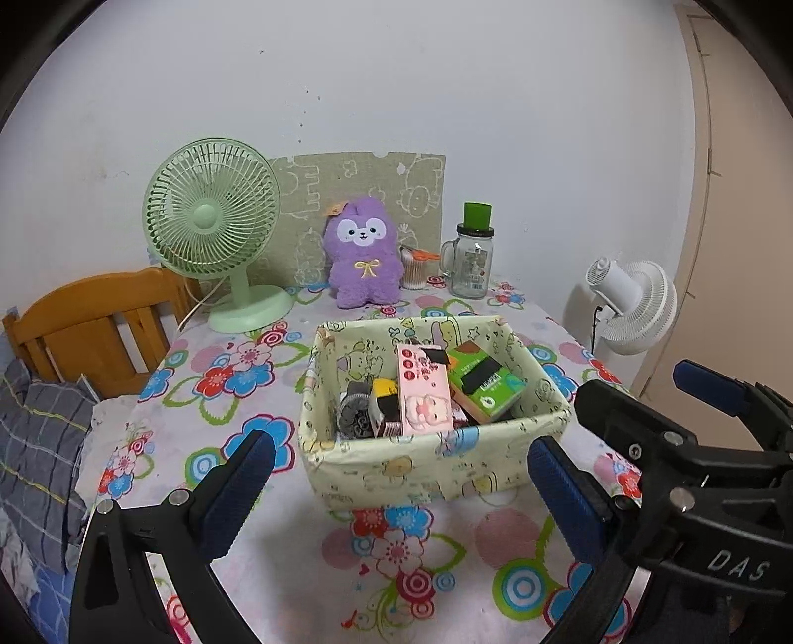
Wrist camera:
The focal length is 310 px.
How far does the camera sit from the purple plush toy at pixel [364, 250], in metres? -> 0.518 metres.
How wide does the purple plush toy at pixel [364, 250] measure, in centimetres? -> 13.2 centimetres.
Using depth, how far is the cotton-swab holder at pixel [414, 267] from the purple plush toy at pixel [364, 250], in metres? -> 0.117 metres.
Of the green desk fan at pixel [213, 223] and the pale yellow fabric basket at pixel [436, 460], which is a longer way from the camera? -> The green desk fan.
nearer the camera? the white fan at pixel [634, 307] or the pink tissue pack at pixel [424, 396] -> The pink tissue pack.
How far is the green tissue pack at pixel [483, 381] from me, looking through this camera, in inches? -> 9.7 inches.
